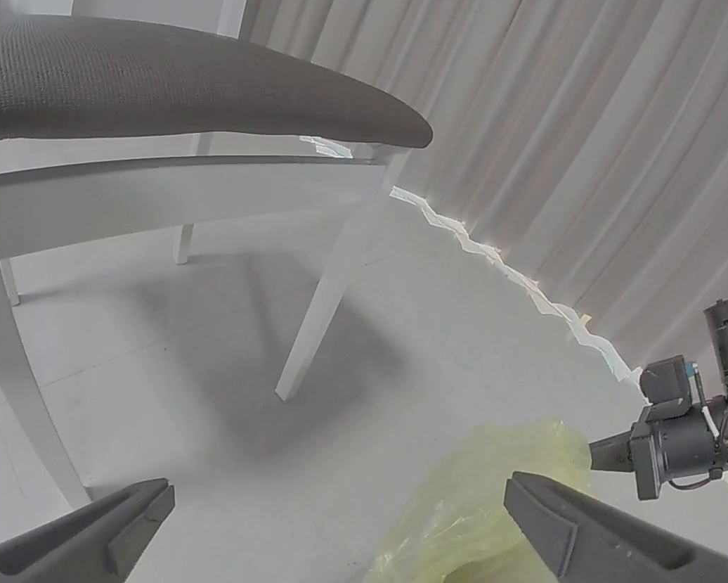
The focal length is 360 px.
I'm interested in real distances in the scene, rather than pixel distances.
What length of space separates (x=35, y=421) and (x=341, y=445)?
16.68 inches

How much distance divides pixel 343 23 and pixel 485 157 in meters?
0.91

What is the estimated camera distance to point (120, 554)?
0.195 ft

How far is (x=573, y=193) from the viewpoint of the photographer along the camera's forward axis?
3.840 ft

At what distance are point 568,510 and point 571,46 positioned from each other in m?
1.48

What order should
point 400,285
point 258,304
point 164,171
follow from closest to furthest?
1. point 164,171
2. point 258,304
3. point 400,285

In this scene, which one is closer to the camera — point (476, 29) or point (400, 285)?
point (400, 285)

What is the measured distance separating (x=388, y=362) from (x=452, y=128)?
3.537 ft

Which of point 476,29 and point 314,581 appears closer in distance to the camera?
point 314,581

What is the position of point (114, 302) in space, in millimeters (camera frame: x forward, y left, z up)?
(544, 431, -17)

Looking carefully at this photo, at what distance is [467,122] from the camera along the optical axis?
1.34 m

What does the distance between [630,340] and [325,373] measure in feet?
3.90

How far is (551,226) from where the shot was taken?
1239mm

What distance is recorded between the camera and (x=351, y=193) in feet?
1.08

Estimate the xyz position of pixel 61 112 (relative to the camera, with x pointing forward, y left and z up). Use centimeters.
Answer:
(10.2, 11.3, 7.0)

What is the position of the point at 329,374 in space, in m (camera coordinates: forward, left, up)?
(0.634, 0.060, -0.148)

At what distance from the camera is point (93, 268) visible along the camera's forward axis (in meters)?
0.58

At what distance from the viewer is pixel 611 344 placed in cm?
122.8

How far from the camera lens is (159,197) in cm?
18.7

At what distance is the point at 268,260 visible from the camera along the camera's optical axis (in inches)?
32.31

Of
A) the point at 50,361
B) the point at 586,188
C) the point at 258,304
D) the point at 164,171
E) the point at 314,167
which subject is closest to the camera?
the point at 164,171

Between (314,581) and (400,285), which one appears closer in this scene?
(314,581)

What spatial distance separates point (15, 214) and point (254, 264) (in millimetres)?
666
